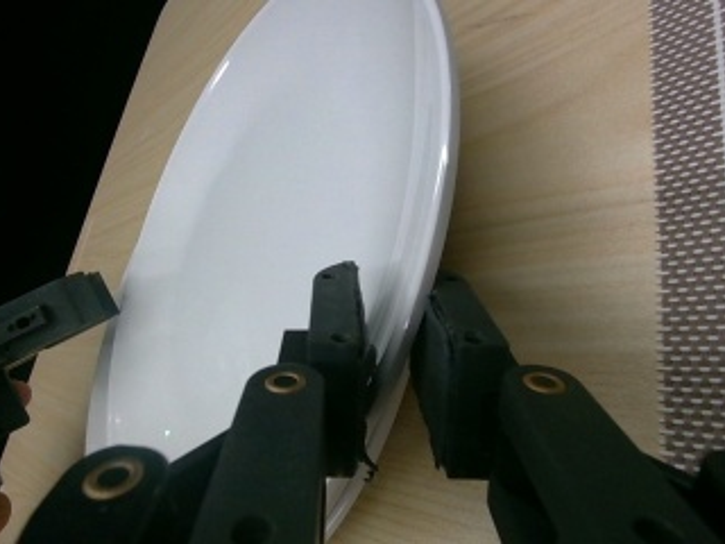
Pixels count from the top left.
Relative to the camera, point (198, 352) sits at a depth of twenty centimetres.
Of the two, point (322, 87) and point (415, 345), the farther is point (322, 87).
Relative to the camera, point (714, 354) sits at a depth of nine centimetres.
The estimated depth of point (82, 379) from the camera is thirty-three centimetres.
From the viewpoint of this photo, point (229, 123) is twenty-two centimetres away.
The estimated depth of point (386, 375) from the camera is nine centimetres.
